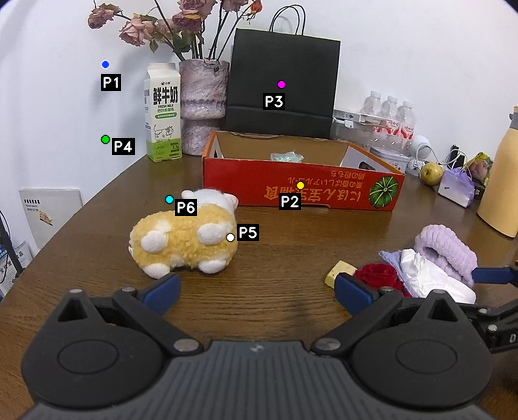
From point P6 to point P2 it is 7.8 inches.
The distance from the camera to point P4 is 25.2 inches.
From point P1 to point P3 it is 21.5 inches.
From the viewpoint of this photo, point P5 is 8.2 inches away.
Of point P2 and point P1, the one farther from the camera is point P1.
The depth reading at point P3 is 19.8 inches.
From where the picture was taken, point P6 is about 14.0 inches away.
